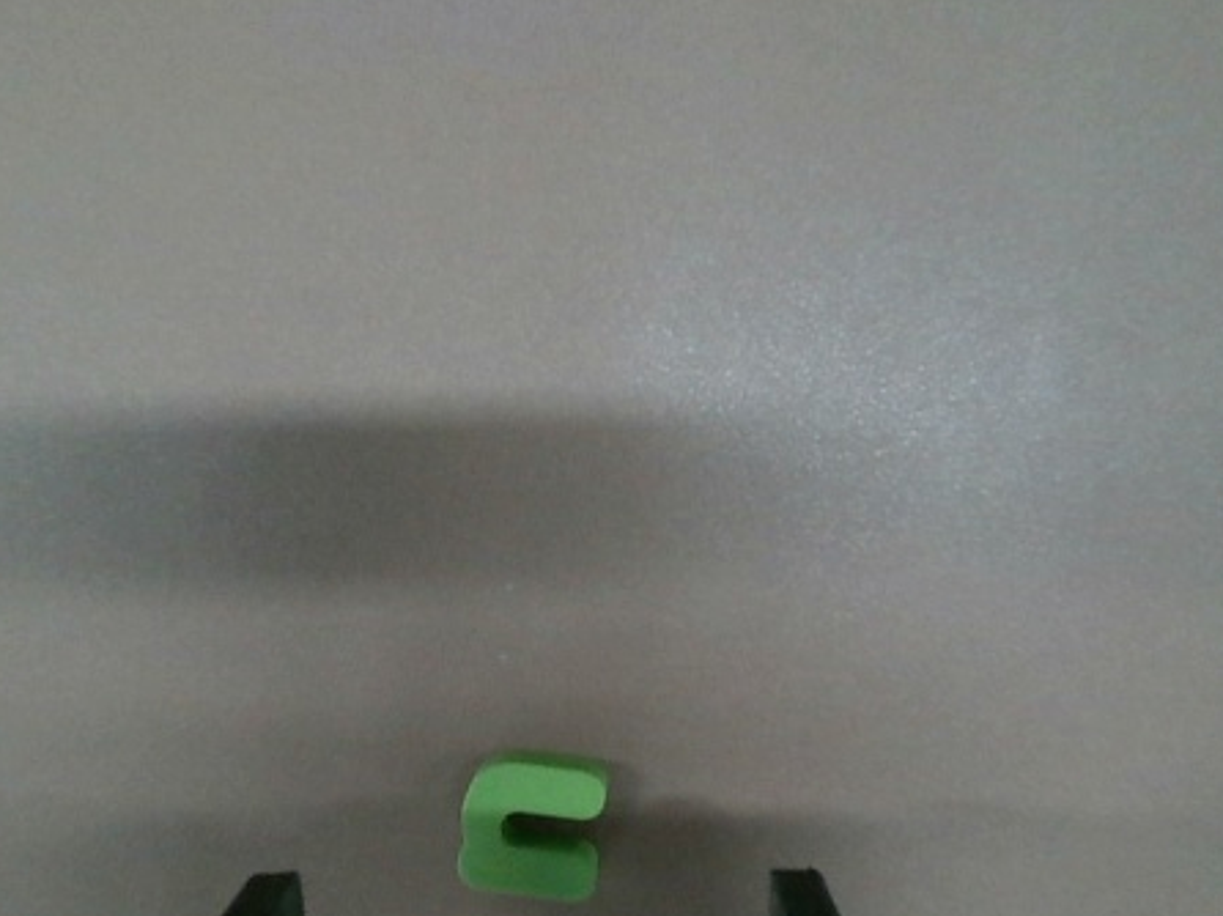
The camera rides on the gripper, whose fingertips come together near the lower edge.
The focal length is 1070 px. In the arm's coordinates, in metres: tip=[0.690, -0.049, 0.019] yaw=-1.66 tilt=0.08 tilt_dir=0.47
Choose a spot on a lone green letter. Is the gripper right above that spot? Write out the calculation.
Lone green letter: pixel (492, 832)
Spot straight below the gripper: (543, 878)
Offset right in the picture: about -0.008 m
Offset up in the picture: about 0.007 m
Picture right, in the arm's axes = (cos(yaw), sin(yaw)) = (cos(-1.66), sin(-1.66)) = (-0.089, -0.996)
Picture up, in the arm's axes = (-sin(yaw), cos(yaw)) = (0.996, -0.089)
Move = offset right * picture right + offset up * picture up = -0.008 * (-0.089, -0.996) + 0.007 * (0.996, -0.089) = (0.008, 0.007) m
Goal = tip + move = (0.690, -0.049) + (0.008, 0.007) = (0.698, -0.042) m
Length of the move = sqrt(0.008^2 + 0.007^2) = 0.011 m
Lined up (within 0.02 m)? 0.011 < 0.02, so yes
